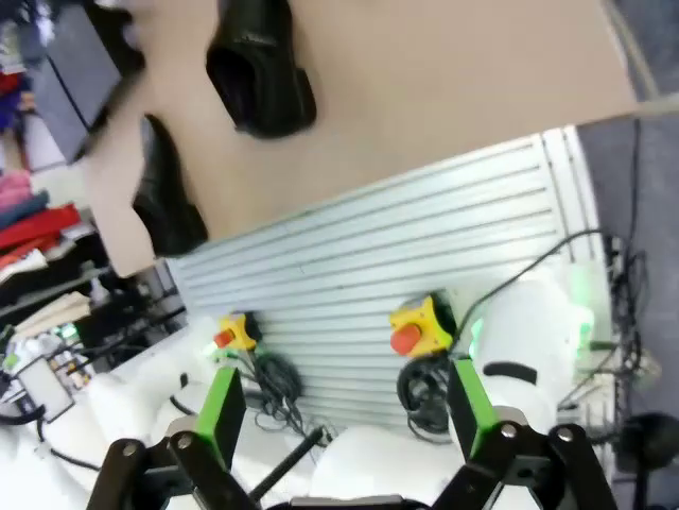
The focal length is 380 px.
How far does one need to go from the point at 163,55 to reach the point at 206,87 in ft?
0.457

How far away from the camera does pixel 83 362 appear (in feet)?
8.814

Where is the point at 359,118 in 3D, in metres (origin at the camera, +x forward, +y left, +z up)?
(0.419, -0.022, 0.162)

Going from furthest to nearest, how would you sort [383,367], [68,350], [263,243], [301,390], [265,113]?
[68,350] > [301,390] > [263,243] > [383,367] > [265,113]

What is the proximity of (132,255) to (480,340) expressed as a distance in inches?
32.61

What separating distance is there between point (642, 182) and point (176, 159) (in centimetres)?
124.2

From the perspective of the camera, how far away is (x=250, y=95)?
1.349 ft

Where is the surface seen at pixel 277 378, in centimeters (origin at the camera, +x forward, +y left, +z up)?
(92.0, 15.5, -29.1)

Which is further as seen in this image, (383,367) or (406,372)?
(383,367)

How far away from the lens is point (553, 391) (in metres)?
0.344

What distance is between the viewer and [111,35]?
0.537 m

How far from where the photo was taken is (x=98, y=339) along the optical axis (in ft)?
8.599

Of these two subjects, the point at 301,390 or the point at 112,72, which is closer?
the point at 112,72

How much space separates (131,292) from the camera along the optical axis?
2.892 metres

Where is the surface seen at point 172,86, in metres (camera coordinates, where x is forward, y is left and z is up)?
(0.573, 0.288, 0.299)

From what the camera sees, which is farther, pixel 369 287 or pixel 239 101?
pixel 369 287

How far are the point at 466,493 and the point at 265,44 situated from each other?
1.413 ft

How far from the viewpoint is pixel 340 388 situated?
83.4 cm

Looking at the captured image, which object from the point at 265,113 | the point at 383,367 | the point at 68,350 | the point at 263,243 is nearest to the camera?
the point at 265,113

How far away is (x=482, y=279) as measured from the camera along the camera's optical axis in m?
0.549

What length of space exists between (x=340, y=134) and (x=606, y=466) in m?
0.724

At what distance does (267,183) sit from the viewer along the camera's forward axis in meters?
0.532

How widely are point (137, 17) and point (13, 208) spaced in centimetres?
156.9
